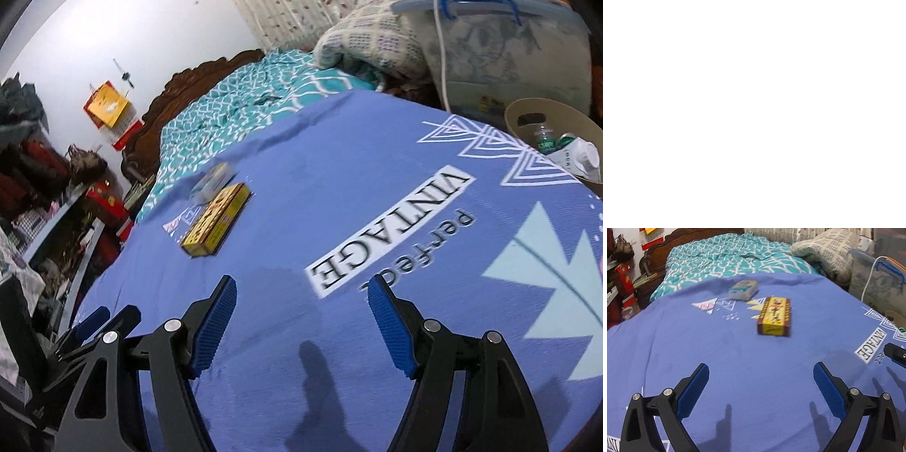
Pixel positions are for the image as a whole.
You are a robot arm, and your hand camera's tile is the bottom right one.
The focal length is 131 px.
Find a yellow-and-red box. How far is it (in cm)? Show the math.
Position in the image: (775, 316)
Edge pixels: (758, 315), (790, 317)
Span in the image = √((790 − 758)² + (317 − 315)²) = 32 px
Physical span ≈ 6.2 cm
Distance = focal length × physical span ÷ span in the image = 131 × 6.2 ÷ 32 = 25.4 cm
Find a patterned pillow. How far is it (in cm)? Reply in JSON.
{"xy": [825, 247], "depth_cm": 55.3}
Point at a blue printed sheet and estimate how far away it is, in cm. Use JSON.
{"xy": [723, 348], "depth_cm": 22.0}
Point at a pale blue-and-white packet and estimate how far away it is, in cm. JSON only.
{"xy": [743, 289], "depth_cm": 35.7}
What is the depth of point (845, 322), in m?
0.279
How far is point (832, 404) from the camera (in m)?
0.070
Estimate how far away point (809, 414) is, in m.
0.131
